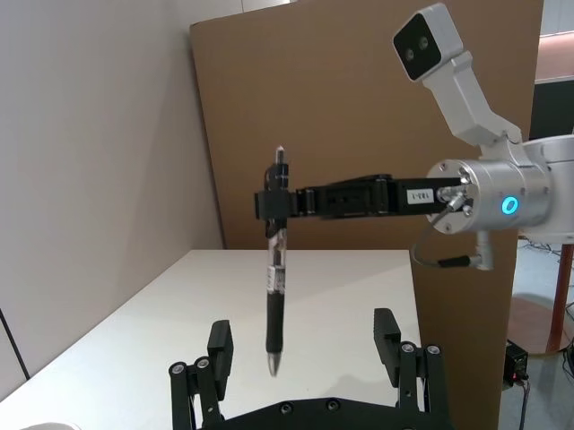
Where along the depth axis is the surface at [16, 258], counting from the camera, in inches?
That's 18.2 inches.
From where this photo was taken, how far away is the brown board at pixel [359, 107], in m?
It's 0.727 metres away.
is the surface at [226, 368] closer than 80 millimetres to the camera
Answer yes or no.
no
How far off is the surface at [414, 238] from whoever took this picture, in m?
Around 0.773 metres.
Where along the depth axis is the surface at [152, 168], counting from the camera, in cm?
Around 72.0 centimetres.
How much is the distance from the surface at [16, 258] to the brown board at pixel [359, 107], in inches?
About 24.9 inches.
